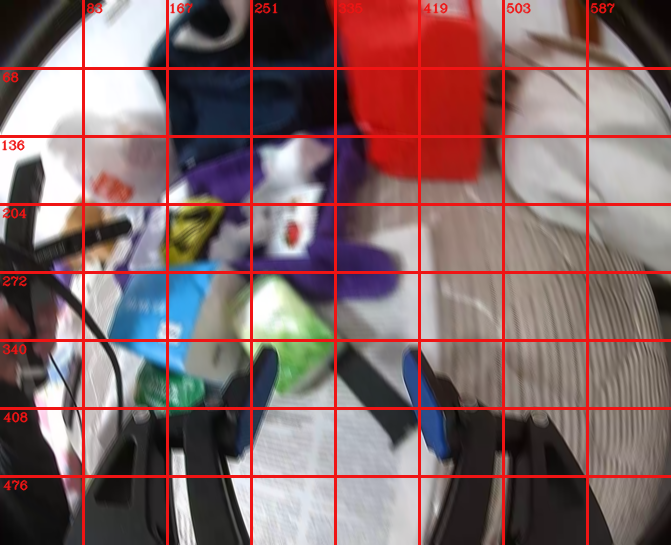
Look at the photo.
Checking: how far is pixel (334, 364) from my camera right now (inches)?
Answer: The z-distance from the camera to pixel (334, 364) is 6.8 inches.
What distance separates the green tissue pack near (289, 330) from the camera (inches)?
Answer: The distance between the lens and the green tissue pack near (289, 330) is 6.4 inches.
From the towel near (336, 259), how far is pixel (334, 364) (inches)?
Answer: The segment joining the towel near (336, 259) and pixel (334, 364) has a length of 2.9 inches.
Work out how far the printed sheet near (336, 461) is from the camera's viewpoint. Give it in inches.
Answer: In camera coordinates, the printed sheet near (336, 461) has a depth of 5.3 inches.
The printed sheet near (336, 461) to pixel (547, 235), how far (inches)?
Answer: The vector from the printed sheet near (336, 461) to pixel (547, 235) has a length of 9.7 inches.
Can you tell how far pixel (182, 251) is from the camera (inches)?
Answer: Along the camera's viewing axis, pixel (182, 251) is 10.2 inches out.
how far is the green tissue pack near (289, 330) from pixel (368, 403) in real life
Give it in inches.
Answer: Taking depth into account, pixel (368, 403) and the green tissue pack near (289, 330) are 2.7 inches apart.
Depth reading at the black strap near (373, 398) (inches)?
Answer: The distance between the camera and the black strap near (373, 398) comes out to 6.0 inches.
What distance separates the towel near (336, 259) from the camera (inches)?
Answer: From where the picture was taken, the towel near (336, 259) is about 7.0 inches away.
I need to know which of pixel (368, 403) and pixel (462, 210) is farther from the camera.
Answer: Between pixel (368, 403) and pixel (462, 210), the more distant from the lens is pixel (462, 210).
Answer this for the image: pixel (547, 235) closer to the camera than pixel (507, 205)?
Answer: Yep
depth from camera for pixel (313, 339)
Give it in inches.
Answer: The depth of pixel (313, 339) is 6.1 inches.
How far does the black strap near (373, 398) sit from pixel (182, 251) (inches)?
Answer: A straight line from pixel (182, 251) to the black strap near (373, 398) would be 10.1 inches long.
